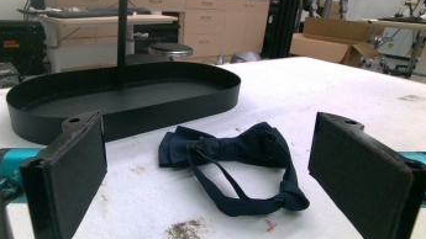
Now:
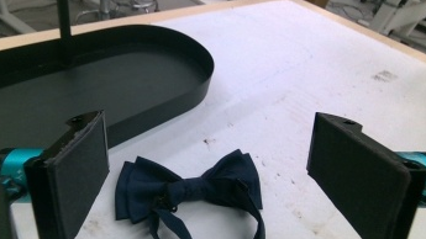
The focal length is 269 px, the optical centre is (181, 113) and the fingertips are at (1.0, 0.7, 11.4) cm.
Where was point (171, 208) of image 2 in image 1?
[208, 154]
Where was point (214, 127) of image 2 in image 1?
[244, 122]
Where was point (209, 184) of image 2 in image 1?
[240, 141]
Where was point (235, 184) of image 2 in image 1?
[263, 136]
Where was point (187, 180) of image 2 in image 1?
[221, 138]
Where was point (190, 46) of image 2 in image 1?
[219, 75]
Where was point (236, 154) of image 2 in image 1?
[264, 125]
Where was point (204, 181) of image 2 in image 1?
[236, 139]
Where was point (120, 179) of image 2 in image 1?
[163, 140]
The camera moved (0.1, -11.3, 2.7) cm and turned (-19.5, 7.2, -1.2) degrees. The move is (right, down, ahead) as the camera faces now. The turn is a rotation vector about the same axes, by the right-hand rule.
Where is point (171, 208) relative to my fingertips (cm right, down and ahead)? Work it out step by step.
Same point in image 1: (208, 154)
Lens distortion: small
Corrected for the turn = (208, 154) rotated by (19.5, -7.2, 1.2) degrees = (174, 62)
Parallax in y = 62 - 208 = -146 px
Pixels from centre = 62 - 113 = -51 px
Depth = (focal length * move down - pixels from centre * move ahead) / parallax = (269 * (-11.3) - (-51) * 2.7) / (-146) = (-3039.7 - (-137.7)) / (-146) = -2902 / (-146) = 19.9 cm
Right of the camera = (x - centre x) * depth / focal length = (171 - 181) * 19.9 / 269 = -0.7 cm
Down from the camera = (y - centre y) * depth / focal length = (208 - 113) * 19.9 / 269 = 7.0 cm
Offset = (right, down, depth) - fingertips = (-0.7, 7.0, 19.9) - (1.0, 0.7, 11.4) = (-1.7, 6.3, 8.5) cm
Between the fingers? no
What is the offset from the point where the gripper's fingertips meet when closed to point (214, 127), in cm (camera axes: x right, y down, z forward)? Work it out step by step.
Same point in image 1: (244, 122)
Lens distortion: small
Corrected for the turn = (244, 122) rotated by (19.5, -7.2, 1.2) degrees = (212, 30)
Parallax in y = 30 - 127 = -97 px
Pixels from centre = 30 - 113 = -83 px
Depth = (focal length * move down - pixels from centre * move ahead) / parallax = (269 * (-11.3) - (-83) * 2.7) / (-97) = (-3039.7 - (-224.1)) / (-97) = -2815.6 / (-97) = 29.0 cm
Right of the camera = (x - centre x) * depth / focal length = (214 - 181) * 29.0 / 269 = 3.6 cm
Down from the camera = (y - centre y) * depth / focal length = (127 - 113) * 29.0 / 269 = 1.5 cm
Offset = (right, down, depth) - fingertips = (3.6, 1.5, 29.0) - (1.0, 0.7, 11.4) = (2.6, 0.8, 17.6) cm
Between the fingers? no
